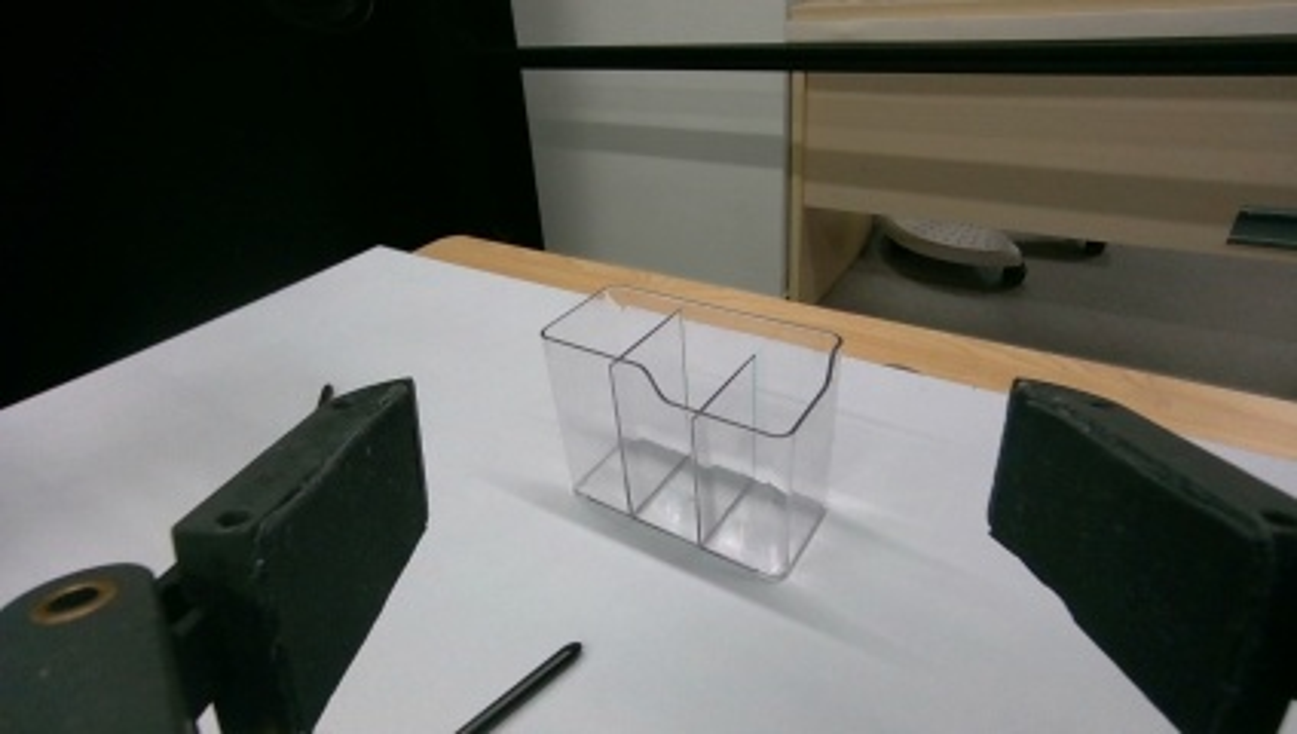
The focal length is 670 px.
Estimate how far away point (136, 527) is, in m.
0.371
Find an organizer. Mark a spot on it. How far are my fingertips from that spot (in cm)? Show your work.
Where the fingertips would meet: at (698, 405), depth ≈ 11.2 cm
Organizer: at (695, 383), depth ≈ 35.0 cm
Ahead = object depth - fingertip depth = 35.0 - 11.2 = 23.8 cm
Right of the fingertips ≈ 1.7 cm
Down from the fingertips ≈ 0.3 cm
Straight-line distance = √(ahead² + right² + down²) = √(23.8² + 1.7² + 0.3²) = 23.9 cm
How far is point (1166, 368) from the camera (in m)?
1.410
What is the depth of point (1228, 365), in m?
1.402
